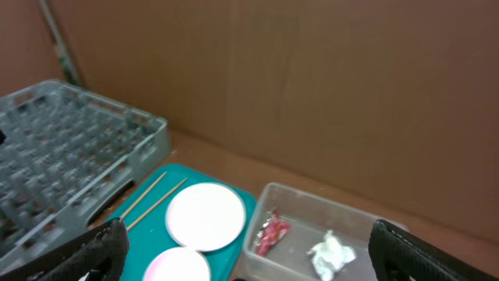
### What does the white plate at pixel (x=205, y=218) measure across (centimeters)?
About 18.8 centimetres.

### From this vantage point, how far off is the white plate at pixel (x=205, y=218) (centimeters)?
The white plate at pixel (x=205, y=218) sits about 61.3 centimetres away.

